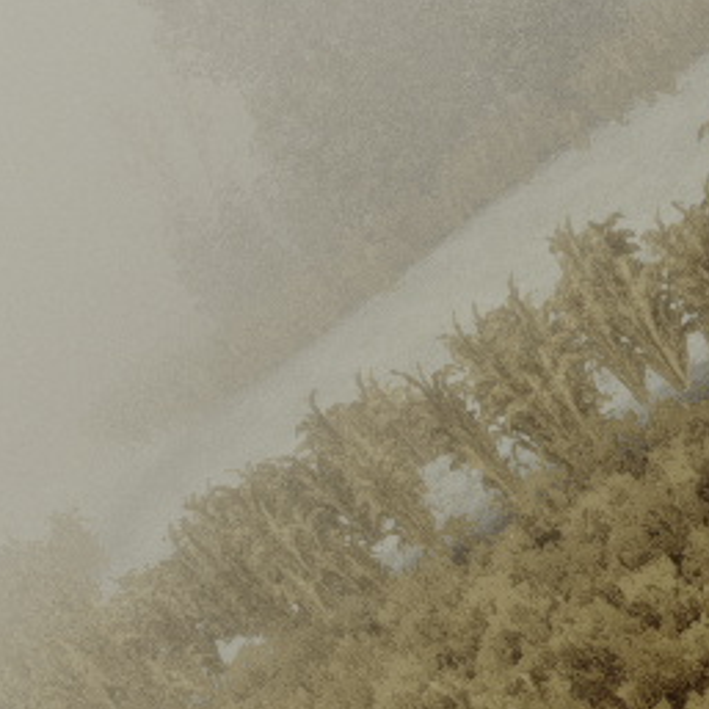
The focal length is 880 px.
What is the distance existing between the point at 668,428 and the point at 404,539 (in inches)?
147

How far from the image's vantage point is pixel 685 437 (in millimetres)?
8346

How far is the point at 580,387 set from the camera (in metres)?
9.14

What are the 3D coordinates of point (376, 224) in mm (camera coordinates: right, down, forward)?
(872, -3722, 28144)

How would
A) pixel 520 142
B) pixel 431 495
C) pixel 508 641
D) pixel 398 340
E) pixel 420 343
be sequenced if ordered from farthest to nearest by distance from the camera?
pixel 520 142 → pixel 398 340 → pixel 420 343 → pixel 431 495 → pixel 508 641

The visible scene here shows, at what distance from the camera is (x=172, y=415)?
111ft

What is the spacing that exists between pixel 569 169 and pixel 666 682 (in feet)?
65.4

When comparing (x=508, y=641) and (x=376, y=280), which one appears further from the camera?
(x=376, y=280)

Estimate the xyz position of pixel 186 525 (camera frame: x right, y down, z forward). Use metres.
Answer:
(-2.46, 2.64, 13.65)

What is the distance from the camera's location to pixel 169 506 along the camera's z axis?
2543 centimetres

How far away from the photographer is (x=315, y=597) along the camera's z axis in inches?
417

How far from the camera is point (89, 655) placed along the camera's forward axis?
39.5ft

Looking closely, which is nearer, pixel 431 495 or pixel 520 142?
pixel 431 495

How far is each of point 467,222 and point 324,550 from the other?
18.6 m

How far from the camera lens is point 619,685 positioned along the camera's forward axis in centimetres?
659

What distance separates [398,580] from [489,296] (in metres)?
11.5

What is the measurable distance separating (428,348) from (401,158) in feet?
38.0

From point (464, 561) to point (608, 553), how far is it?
9.12ft

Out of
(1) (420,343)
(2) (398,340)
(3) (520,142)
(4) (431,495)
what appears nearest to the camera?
(4) (431,495)

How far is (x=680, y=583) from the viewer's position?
653cm

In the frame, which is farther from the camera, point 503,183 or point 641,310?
point 503,183
